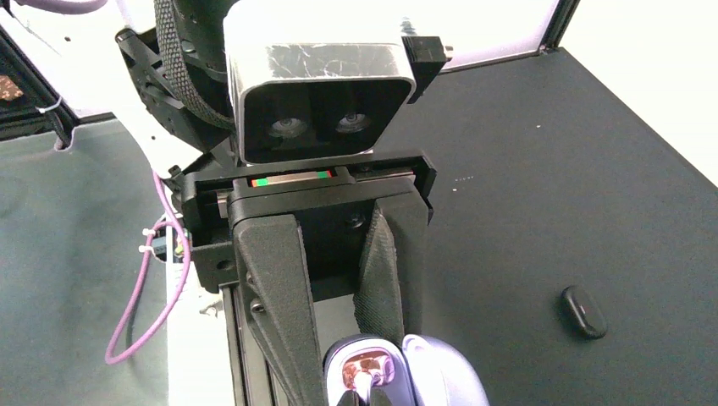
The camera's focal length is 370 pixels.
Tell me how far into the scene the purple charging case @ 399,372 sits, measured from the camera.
115 mm
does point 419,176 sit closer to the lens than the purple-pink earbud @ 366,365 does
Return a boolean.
false
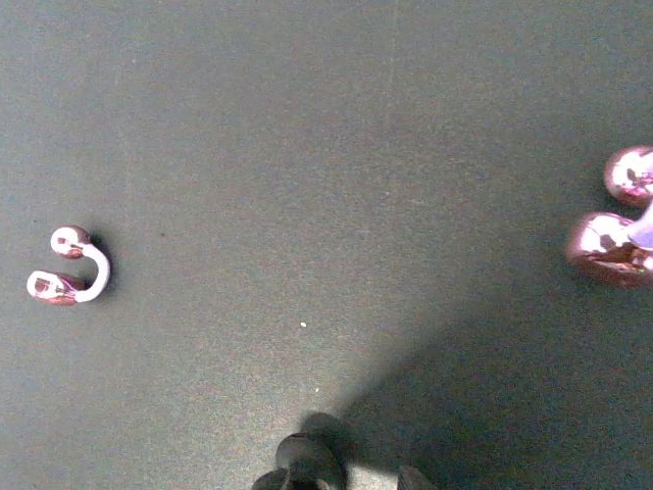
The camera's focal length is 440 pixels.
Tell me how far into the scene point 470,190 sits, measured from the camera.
107 mm
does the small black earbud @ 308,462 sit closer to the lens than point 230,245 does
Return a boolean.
true
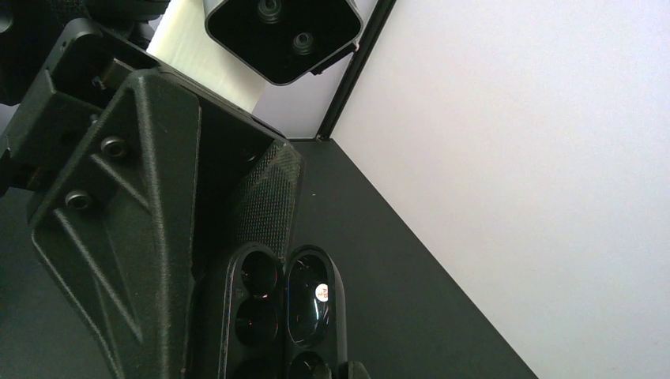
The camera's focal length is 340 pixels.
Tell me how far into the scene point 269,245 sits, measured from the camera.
124 mm
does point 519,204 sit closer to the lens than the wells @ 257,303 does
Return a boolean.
false
